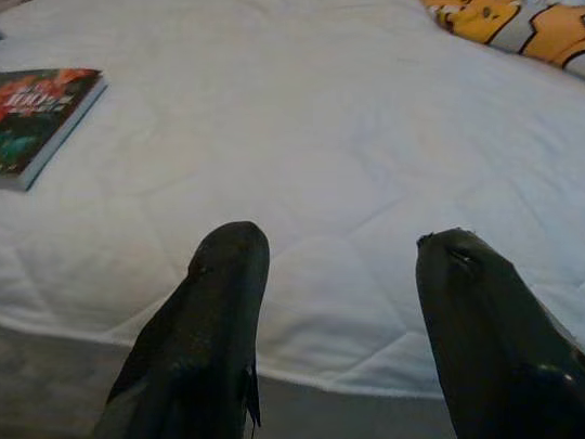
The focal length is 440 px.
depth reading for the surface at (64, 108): 48.7 centimeters.
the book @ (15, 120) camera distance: 47.7 centimeters.
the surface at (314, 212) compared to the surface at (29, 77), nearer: The surface at (314, 212).
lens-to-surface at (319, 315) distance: 35.7 centimeters.
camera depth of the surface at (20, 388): 46.9 centimeters.
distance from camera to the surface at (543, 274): 34.3 centimeters.
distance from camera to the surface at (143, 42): 65.6 centimeters.
